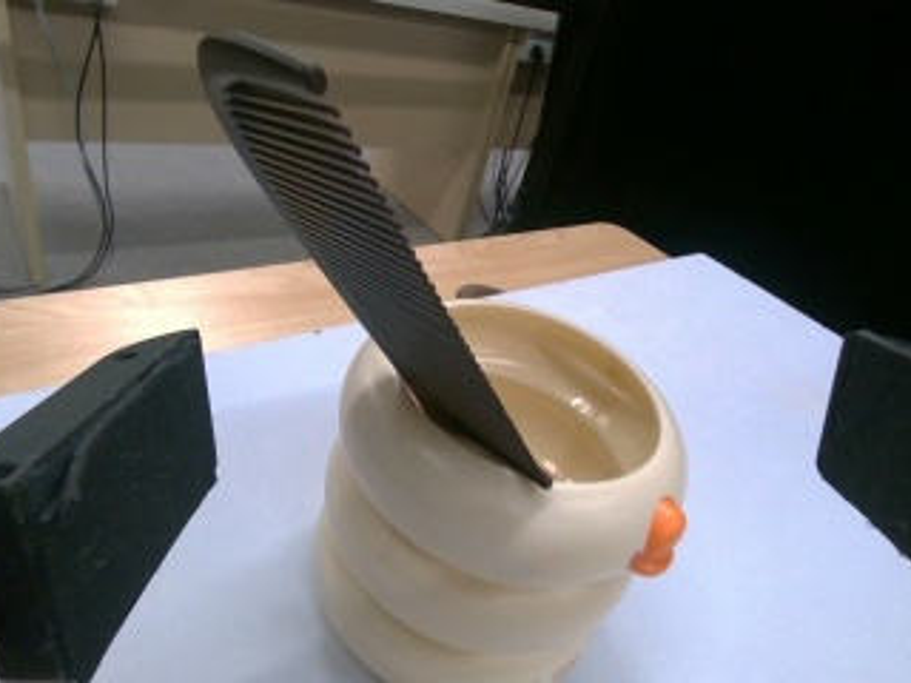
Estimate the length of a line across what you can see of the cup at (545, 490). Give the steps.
True size ~ 10.2 cm
Endpoints: (325, 490), (684, 490)
Apparent size = 684 - 325 = 359 px
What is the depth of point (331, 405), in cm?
29.3
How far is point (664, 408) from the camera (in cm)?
18.2
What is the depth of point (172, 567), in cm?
21.1
